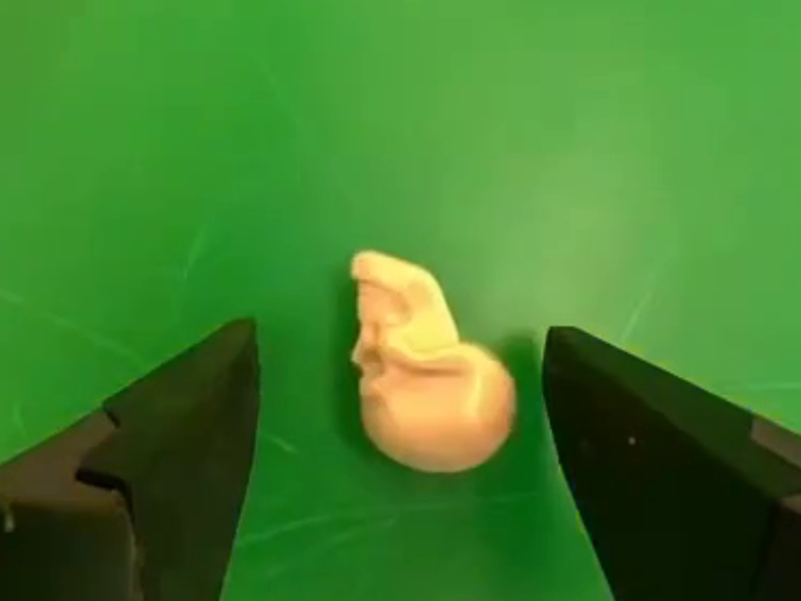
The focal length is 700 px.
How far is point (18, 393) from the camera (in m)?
0.11
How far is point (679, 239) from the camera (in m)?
0.12
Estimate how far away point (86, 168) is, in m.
0.12
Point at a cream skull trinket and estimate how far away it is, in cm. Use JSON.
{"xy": [424, 383], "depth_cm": 9.8}
